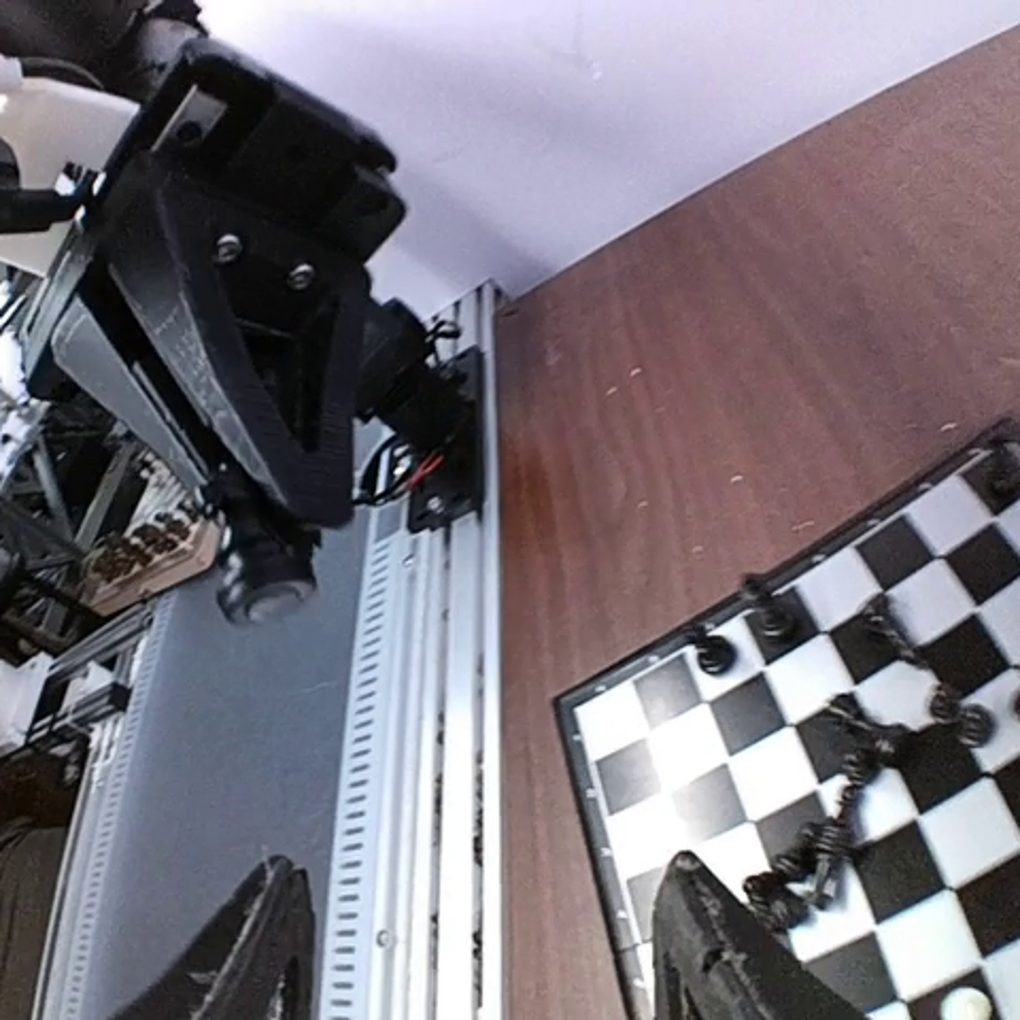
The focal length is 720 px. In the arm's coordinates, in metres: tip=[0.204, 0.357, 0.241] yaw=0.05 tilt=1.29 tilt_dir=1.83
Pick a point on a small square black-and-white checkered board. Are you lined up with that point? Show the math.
Small square black-and-white checkered board: pixel (997, 851)
Going straight down, the gripper lands at: (809, 982)
Gap right in the image ≈ 0.083 m
Gap up in the image ≈ 0.023 m
Image right, in the arm's axes = (cos(yaw), sin(yaw)) = (cos(0.05), sin(0.05)) = (0.999, 0.050)
Image up, in the arm's axes = (-sin(yaw), cos(yaw)) = (-0.050, 0.999)
Move = gap right · image right + gap up · image up = 0.083 · (0.999, 0.050) + 0.023 · (-0.050, 0.999) = (0.082, 0.027) m
Goal = tip + move = (0.204, 0.357) + (0.082, 0.027) = (0.286, 0.384) m
Length of the move = √(0.082² + 0.027²) = 0.086 m
Lined up (within 0.02 m)? 0.086 ≥ 0.02, so no
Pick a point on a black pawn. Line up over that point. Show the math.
Black pawn: pixel (776, 621)
Going straight down, the gripper lands at: (809, 982)
Gap right in the image ≈ 0.027 m (as if seen from straight overhead; perspective puts the point's pixel left of the landing spot)
Gap up in the image ≈ 0.154 m
Image right, in the arm's axes = (cos(yaw), sin(yaw)) = (cos(0.05), sin(0.05)) = (0.999, 0.050)
Image up, in the arm's axes = (-sin(yaw), cos(yaw)) = (-0.050, 0.999)
Move = gap right · image right + gap up · image up = 0.027 · (0.999, 0.050) + 0.154 · (-0.050, 0.999) = (0.019, 0.155) m
Goal = tip + move = (0.204, 0.357) + (0.019, 0.155) = (0.223, 0.512) m
Length of the move = √(0.019² + 0.155²) = 0.156 m
Lined up already (within 0.02 m)? 0.156 ≥ 0.02, so no
